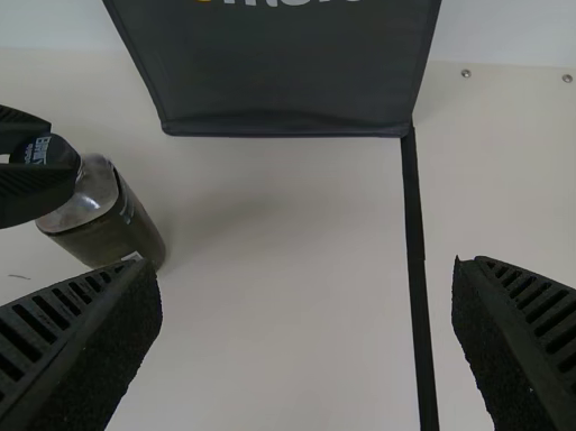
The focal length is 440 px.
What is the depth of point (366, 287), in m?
0.455
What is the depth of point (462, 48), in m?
0.582
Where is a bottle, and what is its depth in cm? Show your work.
Pixel: (112, 222)
Opposite edges: (50, 237), (124, 181)
Apparent size = √((124 - 50)² + (237 - 181)²) = 93 px
True size ≈ 6.4 cm
Distance from the camera = focal length × true size / apparent size = 440 × 6.4 / 93 = 30.3 cm
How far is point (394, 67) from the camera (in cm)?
44.4
